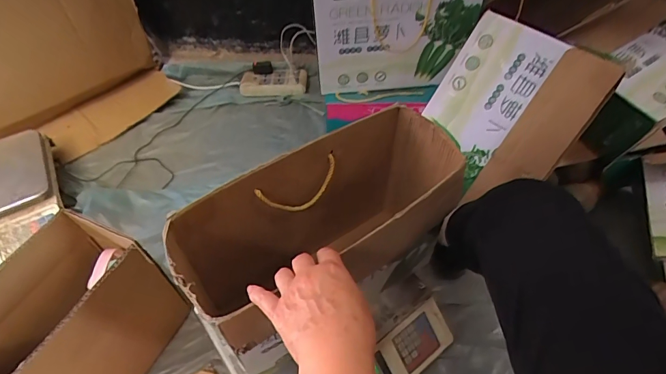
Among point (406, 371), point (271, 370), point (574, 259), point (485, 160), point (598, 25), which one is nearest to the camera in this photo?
point (271, 370)

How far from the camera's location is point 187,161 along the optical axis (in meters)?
1.036

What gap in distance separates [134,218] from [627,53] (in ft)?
3.728

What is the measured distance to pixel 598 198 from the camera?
881mm

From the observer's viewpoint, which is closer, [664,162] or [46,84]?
[664,162]

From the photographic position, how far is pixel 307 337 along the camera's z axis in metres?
0.302

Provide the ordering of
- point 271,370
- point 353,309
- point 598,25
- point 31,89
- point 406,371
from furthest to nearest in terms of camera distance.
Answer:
point 31,89 > point 598,25 > point 406,371 > point 271,370 > point 353,309

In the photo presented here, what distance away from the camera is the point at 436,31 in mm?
864

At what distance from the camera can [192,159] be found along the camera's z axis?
1.040 metres

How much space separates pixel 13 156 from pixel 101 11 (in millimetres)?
442

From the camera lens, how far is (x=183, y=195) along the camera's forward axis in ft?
3.099

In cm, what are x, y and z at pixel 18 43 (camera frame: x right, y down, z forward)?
(-78.6, -35.9, 99.2)

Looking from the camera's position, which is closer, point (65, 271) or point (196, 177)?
point (65, 271)

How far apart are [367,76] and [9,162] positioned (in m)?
0.808

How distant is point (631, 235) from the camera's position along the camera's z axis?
930mm

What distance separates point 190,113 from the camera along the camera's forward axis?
1160 mm

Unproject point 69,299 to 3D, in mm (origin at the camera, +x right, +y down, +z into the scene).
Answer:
(-424, 180, 638)

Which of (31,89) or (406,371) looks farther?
(31,89)

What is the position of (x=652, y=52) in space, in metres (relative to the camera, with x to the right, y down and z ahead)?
(0.682, -0.288, 0.848)

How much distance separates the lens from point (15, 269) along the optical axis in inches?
21.94

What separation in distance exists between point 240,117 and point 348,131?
629 millimetres

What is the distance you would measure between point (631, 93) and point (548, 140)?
0.747 ft

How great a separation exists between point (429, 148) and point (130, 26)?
968 millimetres
